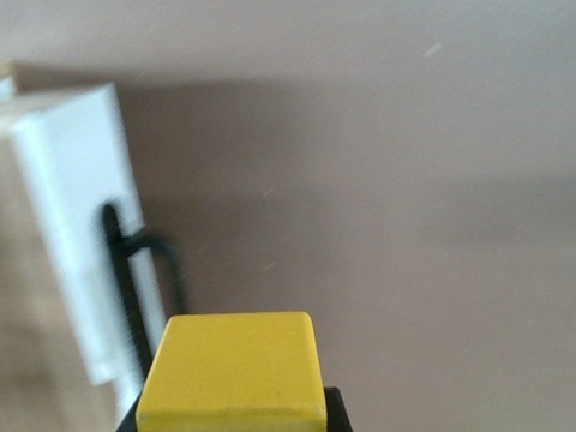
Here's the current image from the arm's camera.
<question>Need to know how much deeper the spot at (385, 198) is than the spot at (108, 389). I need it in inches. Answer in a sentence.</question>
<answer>The distance from the camera to the spot at (385, 198) exceeds that to the spot at (108, 389) by 4.5 in.</answer>
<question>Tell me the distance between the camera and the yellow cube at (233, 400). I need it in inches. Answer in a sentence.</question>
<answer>The estimated depth of the yellow cube at (233, 400) from the camera is 4.8 in.</answer>
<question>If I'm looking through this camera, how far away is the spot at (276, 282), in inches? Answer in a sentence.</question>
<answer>The estimated depth of the spot at (276, 282) from the camera is 16.9 in.</answer>
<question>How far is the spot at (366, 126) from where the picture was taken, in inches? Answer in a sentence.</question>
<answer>From where the picture was taken, the spot at (366, 126) is about 14.5 in away.</answer>
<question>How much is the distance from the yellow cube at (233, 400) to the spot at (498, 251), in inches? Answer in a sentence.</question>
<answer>The distance from the yellow cube at (233, 400) to the spot at (498, 251) is 13.4 in.</answer>
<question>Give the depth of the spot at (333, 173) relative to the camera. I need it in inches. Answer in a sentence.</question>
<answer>The distance from the camera to the spot at (333, 173) comes out to 15.2 in.</answer>
